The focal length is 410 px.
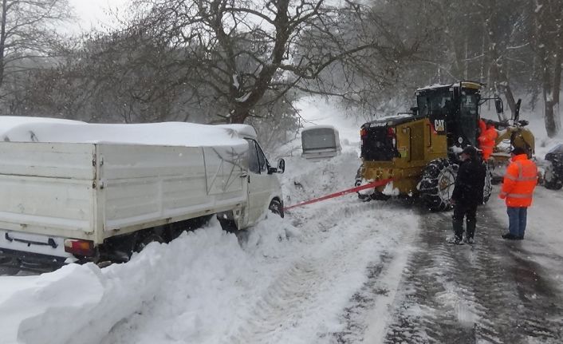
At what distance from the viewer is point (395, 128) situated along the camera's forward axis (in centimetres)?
1003

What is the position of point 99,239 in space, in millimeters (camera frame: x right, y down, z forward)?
(-1781, 655, 4051)

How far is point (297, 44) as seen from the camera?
13.1m

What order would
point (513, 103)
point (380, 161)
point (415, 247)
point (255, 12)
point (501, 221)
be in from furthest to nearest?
1. point (513, 103)
2. point (255, 12)
3. point (380, 161)
4. point (501, 221)
5. point (415, 247)

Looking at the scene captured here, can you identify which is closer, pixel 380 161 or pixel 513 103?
pixel 380 161

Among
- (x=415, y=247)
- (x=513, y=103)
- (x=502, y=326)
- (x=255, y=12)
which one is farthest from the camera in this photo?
(x=513, y=103)

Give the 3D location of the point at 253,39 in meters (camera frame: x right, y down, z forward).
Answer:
(-0.85, -4.11, 12.88)

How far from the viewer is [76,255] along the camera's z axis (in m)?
4.23

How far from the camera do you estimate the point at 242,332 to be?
402 cm

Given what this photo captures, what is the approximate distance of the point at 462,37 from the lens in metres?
28.6

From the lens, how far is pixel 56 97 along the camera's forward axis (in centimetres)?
1526

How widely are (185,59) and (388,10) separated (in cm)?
830

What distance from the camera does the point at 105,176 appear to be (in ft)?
13.3

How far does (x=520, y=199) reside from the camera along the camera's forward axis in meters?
7.08

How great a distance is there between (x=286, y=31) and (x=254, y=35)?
979mm

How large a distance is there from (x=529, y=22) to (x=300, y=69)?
19.8 metres

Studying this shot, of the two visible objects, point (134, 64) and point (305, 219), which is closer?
point (305, 219)

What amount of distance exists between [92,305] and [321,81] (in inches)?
445

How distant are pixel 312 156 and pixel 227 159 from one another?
12.7 meters

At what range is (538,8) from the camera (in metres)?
21.9

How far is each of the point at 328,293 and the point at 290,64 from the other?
32.8ft

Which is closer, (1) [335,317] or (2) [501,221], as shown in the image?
(1) [335,317]

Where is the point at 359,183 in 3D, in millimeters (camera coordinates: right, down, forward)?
(2082, 320, 11094)
